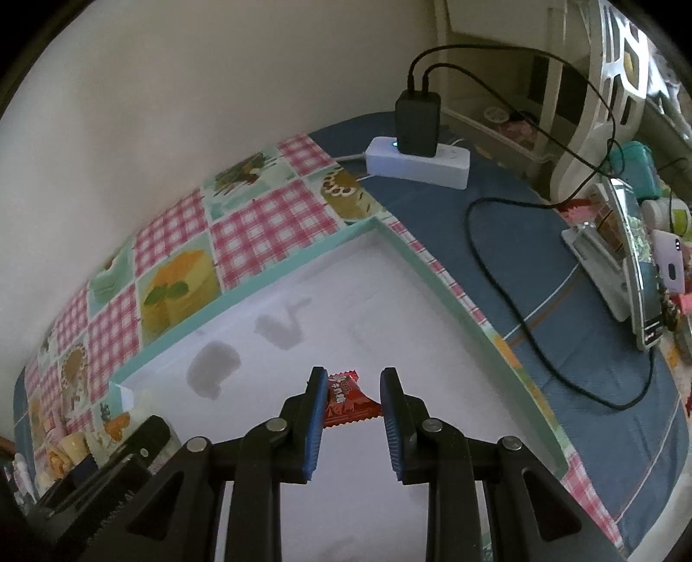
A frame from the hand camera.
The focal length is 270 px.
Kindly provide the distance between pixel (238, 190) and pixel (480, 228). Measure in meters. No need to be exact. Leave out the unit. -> 0.27
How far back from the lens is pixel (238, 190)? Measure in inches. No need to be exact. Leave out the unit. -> 11
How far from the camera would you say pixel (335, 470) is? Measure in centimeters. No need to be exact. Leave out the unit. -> 14
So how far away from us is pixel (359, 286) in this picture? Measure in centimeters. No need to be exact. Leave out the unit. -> 20
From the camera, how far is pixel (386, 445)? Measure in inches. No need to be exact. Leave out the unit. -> 6
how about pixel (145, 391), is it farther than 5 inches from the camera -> Yes
